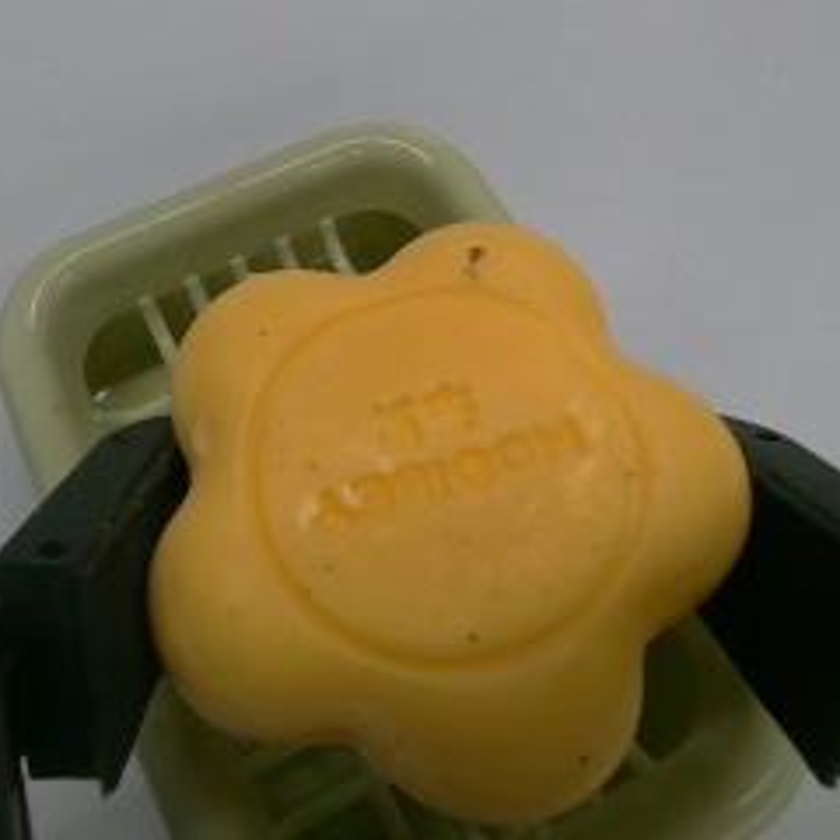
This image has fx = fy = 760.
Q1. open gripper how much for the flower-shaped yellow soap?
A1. 54 mm.

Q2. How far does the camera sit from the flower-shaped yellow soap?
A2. 66 mm.

